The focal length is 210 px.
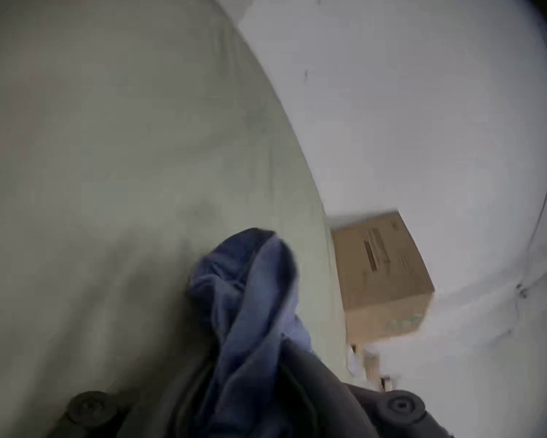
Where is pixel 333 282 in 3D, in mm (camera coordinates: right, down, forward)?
(251, 257, 813)

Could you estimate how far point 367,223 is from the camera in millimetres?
1307

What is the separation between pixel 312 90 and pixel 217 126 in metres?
0.84

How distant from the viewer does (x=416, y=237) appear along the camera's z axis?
1.39m

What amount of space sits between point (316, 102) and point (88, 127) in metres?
1.02

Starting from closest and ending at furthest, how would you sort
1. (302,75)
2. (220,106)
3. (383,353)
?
(220,106) → (302,75) → (383,353)

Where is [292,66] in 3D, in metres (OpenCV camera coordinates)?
(0.108, -0.703, 0.800)

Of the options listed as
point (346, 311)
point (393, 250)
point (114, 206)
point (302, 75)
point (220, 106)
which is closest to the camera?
point (114, 206)

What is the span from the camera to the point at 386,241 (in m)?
1.14

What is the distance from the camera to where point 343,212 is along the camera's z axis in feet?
4.30

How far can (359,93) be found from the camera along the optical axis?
0.85 metres

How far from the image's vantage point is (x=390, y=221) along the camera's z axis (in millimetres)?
1232

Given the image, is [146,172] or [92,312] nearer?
[92,312]

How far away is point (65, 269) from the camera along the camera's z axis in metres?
0.06

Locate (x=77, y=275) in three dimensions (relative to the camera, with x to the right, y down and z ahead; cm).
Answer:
(-9.0, 2.4, 6.4)

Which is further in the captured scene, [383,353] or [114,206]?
[383,353]

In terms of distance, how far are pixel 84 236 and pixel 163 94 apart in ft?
0.51

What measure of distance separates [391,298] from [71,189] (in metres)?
1.12

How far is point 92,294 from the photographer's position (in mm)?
69

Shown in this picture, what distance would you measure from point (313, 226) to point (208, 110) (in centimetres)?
53.2

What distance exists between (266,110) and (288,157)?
0.16 metres

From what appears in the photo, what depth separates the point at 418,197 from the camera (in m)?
1.18

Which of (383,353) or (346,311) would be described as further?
(383,353)
